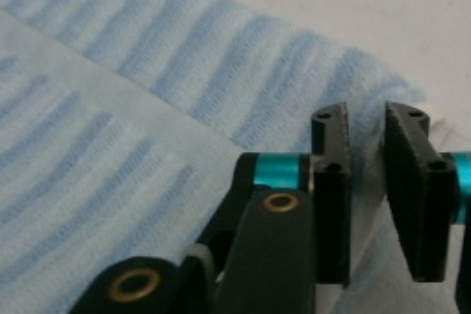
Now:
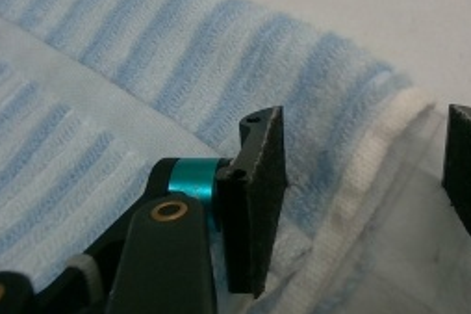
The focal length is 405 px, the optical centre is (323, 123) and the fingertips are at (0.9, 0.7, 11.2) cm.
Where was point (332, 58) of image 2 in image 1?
[357, 70]
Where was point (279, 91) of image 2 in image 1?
[309, 99]
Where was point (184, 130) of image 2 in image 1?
[220, 136]
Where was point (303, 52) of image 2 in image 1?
[330, 64]
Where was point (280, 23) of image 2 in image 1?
[308, 38]
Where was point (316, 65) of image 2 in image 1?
[343, 76]
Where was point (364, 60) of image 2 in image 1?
[383, 72]
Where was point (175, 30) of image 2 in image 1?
[209, 45]
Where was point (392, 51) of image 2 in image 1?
[405, 68]
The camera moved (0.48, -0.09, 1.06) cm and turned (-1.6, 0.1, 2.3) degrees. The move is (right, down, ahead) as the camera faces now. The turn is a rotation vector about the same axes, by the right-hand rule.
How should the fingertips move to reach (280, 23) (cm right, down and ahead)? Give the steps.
In image 1: (308, 38)
Lens distortion: small, but there's too little parallax to triangulate reliably
Depth: about 12.1 cm
Right of the camera = (x - centre x) * depth / focal length = (280 - 323) * 12.1 / 405 = -1.3 cm
Down from the camera = (y - centre y) * depth / focal length = (23 - 123) * 12.1 / 405 = -3.0 cm
Offset = (right, down, depth) - fingertips = (-1.3, -3.0, 12.1) - (0.9, 0.7, 11.2) = (-2.2, -3.7, 0.9) cm
Between the fingers? no
